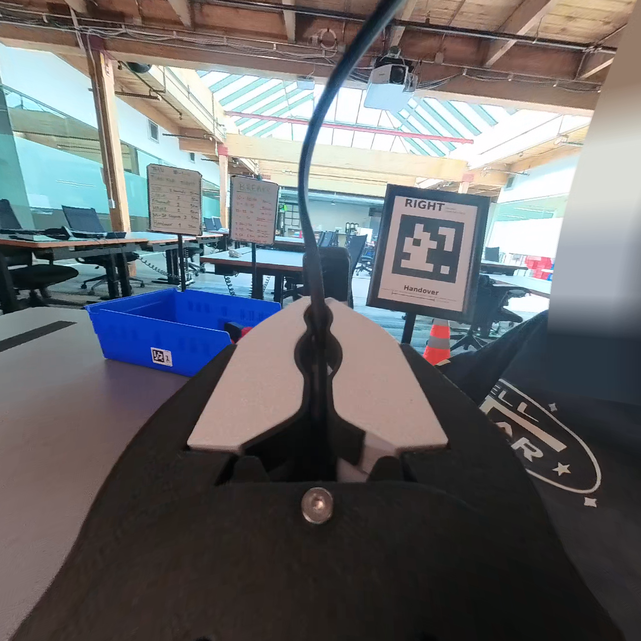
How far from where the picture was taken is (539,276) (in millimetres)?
4365

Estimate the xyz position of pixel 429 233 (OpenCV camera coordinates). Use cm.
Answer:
(26.5, -21.0, 65.1)

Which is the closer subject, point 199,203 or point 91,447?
point 91,447

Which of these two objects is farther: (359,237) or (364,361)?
(359,237)

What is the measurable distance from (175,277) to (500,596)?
14.927ft

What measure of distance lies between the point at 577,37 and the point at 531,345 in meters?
5.204

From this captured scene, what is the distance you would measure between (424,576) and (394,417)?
32mm

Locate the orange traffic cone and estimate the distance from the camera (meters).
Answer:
(438, 341), 1.485 meters

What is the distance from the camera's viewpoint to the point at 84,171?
4.806 meters

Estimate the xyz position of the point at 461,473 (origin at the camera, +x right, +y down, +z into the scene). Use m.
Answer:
(0.030, 0.033, 0.058)

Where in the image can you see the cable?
(304, 194)

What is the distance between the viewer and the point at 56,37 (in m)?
3.383

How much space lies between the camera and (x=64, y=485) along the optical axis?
0.265 m

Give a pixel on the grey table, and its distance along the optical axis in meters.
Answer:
[62,399], 0.387 meters

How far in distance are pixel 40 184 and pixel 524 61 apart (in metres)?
7.102

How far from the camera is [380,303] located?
644mm

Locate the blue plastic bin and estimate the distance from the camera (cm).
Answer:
[166,333], 44.1 cm

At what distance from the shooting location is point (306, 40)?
11.262 ft

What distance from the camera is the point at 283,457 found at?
0.071 metres

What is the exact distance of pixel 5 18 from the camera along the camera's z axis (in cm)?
324.1

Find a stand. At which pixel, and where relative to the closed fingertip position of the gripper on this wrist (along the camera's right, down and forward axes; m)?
[428,248], offset (0.261, -0.164, 0.504)

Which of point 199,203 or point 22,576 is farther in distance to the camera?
point 199,203
